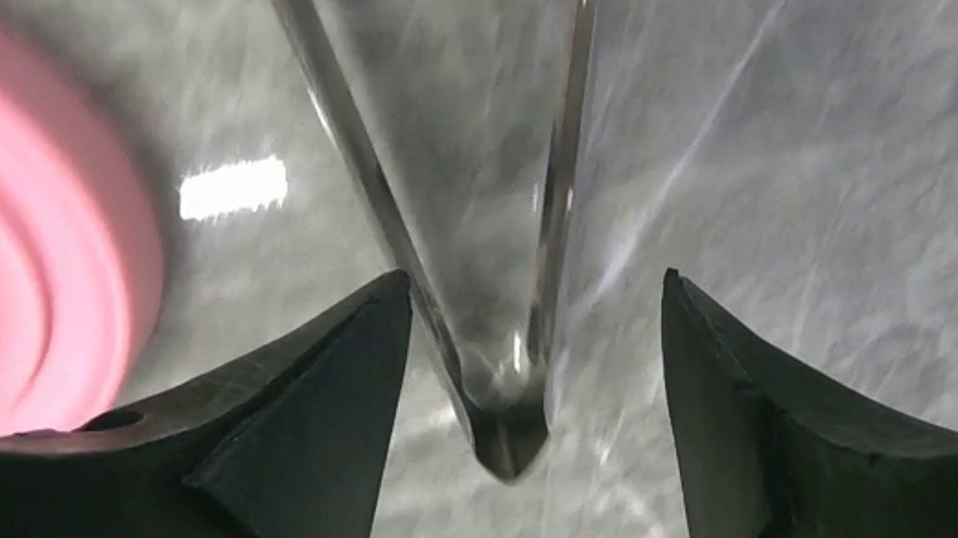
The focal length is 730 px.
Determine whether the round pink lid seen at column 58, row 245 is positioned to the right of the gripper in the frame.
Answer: No
